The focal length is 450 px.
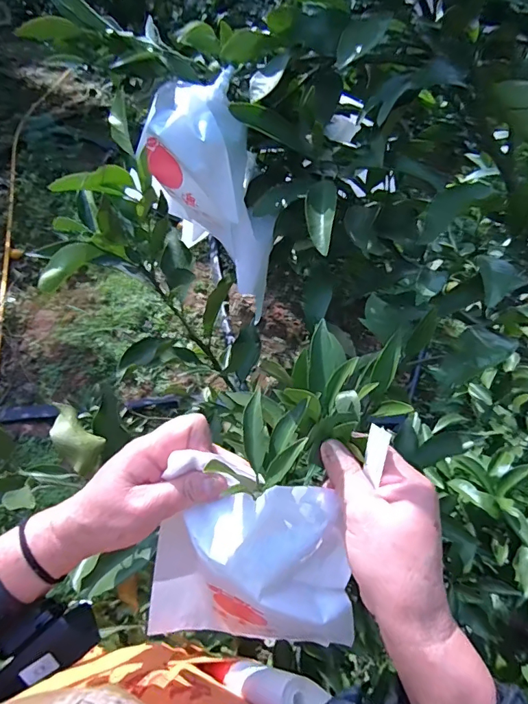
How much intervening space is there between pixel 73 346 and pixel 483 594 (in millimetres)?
1560

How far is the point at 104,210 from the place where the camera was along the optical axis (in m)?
0.421

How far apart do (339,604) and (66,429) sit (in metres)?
0.275

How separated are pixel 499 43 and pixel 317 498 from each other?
335mm

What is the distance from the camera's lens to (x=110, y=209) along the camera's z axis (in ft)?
1.397

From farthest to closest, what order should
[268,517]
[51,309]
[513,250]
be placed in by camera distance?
[51,309]
[513,250]
[268,517]

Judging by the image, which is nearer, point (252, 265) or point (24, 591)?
point (24, 591)

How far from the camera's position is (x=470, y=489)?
653 millimetres

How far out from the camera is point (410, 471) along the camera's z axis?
279 mm

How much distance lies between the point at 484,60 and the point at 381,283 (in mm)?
193

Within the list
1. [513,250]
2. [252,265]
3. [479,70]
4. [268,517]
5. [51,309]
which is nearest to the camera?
[268,517]

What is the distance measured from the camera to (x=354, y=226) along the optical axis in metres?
0.403

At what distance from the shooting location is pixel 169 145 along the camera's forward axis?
36.4cm

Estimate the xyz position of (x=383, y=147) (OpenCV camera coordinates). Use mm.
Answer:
(90, -154, 340)

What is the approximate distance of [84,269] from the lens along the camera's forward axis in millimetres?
1988

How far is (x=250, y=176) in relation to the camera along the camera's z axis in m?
0.433

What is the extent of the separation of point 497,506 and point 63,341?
160.3cm

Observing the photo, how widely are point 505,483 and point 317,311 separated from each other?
1.559 feet

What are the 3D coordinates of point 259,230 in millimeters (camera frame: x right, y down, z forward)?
(-4, -115, 430)

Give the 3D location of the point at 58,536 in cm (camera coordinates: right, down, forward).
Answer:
(-13.2, 11.8, 29.0)

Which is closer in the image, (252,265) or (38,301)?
(252,265)

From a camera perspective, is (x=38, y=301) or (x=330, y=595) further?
(x=38, y=301)

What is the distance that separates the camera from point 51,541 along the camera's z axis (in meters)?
0.290
